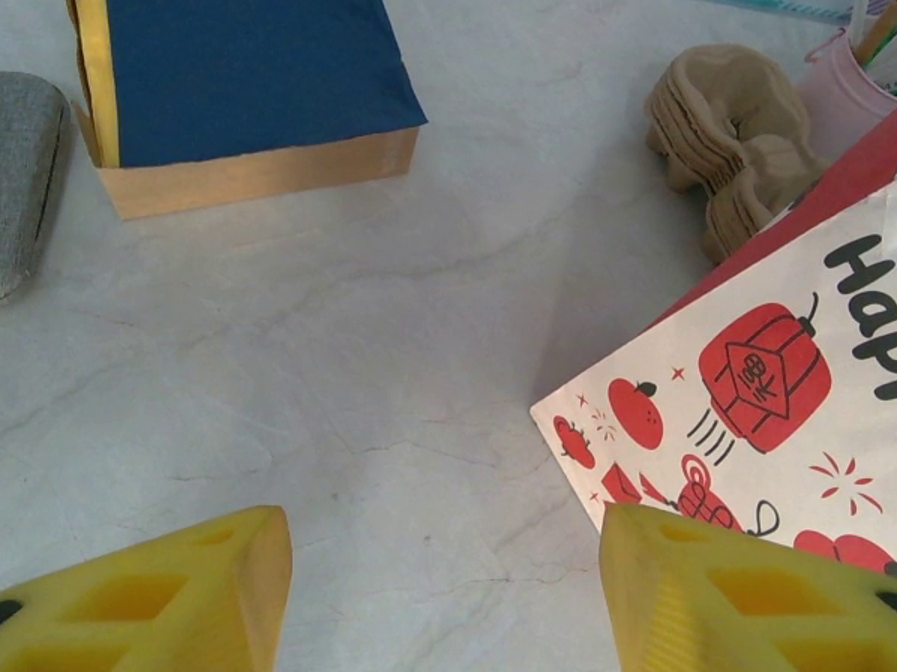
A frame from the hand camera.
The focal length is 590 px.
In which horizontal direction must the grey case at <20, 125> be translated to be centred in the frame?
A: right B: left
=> A
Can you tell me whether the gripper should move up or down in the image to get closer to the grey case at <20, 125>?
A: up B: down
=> A
